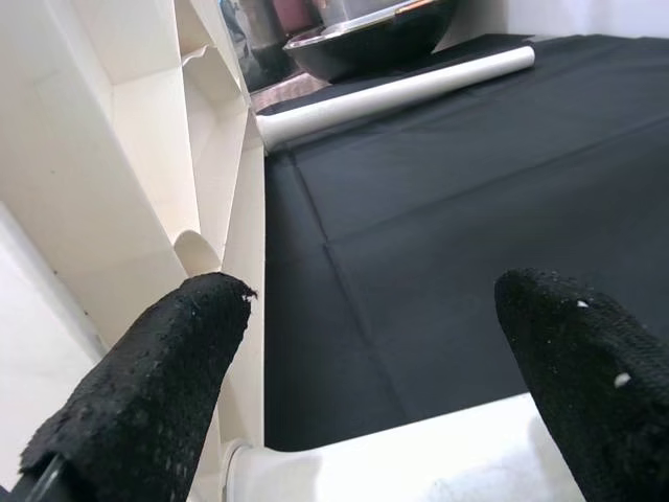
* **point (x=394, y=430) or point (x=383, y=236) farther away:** point (x=383, y=236)
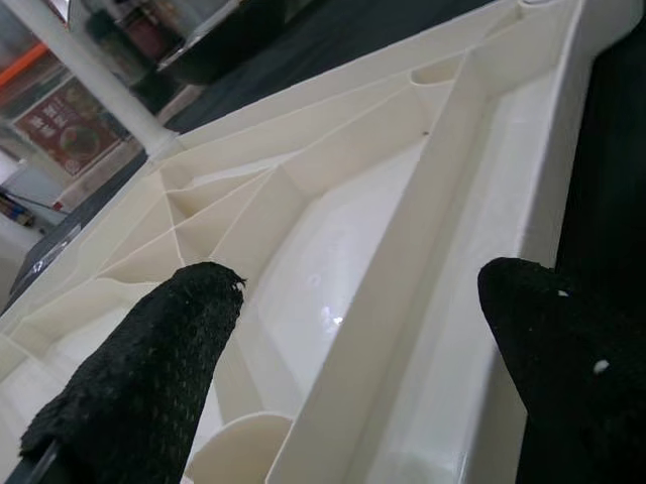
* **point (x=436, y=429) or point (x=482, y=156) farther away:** point (x=482, y=156)
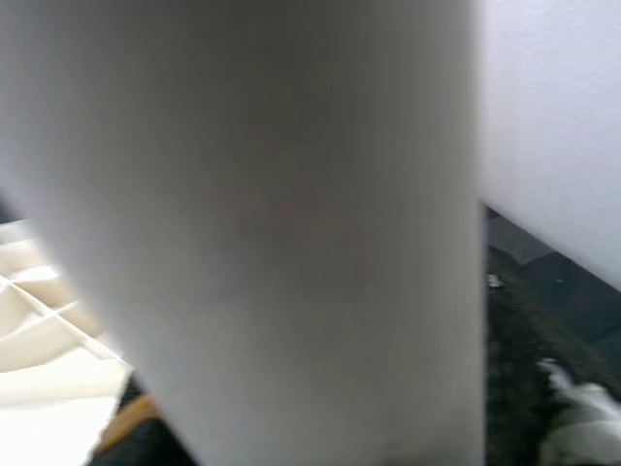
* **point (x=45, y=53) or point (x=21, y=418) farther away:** point (x=21, y=418)
